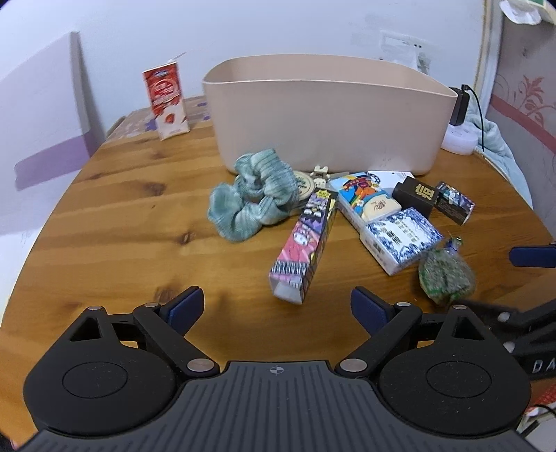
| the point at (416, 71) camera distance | 304 mm |
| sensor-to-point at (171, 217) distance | 261 mm |
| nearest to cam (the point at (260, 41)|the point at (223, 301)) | the point at (223, 301) |
